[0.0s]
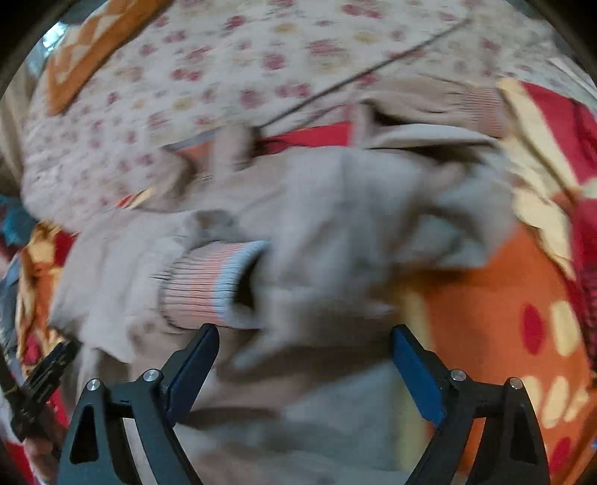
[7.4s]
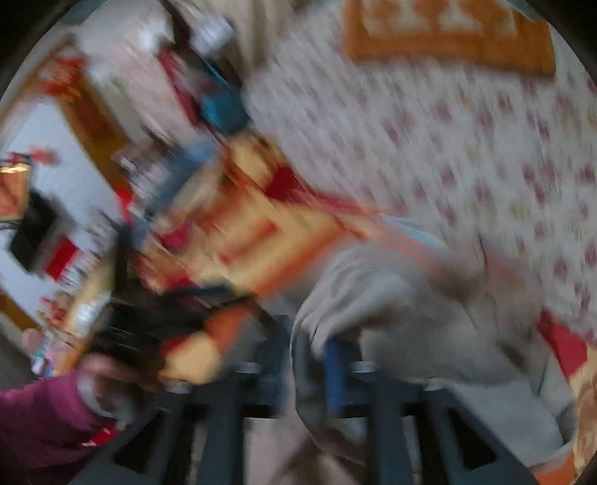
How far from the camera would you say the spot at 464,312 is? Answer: 0.22 m, roughly.
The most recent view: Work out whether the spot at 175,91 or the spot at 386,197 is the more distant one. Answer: the spot at 175,91
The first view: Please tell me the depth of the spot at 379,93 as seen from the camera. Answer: Depth: 0.14 m.
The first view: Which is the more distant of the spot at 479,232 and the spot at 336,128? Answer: The spot at 336,128 is farther.
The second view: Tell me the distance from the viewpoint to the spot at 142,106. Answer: Depth: 1.04 m.
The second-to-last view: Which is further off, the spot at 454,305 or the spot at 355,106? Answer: It's the spot at 355,106.
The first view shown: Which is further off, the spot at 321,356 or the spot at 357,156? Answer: It would be the spot at 357,156.
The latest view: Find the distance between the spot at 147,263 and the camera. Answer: It's 0.53 m away.
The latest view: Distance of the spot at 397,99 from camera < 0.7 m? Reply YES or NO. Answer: YES
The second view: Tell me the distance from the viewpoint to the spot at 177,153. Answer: About 0.55 m from the camera.
